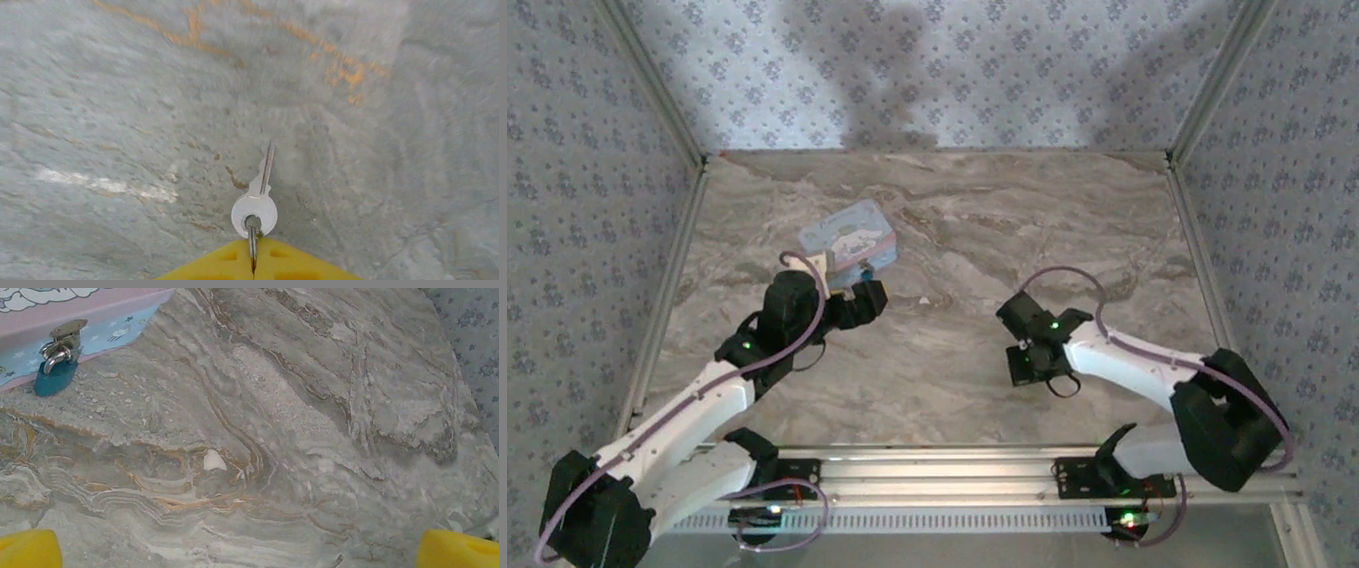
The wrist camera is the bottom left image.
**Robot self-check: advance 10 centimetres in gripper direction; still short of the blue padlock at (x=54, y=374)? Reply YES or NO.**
YES

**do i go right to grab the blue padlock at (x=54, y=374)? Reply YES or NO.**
NO

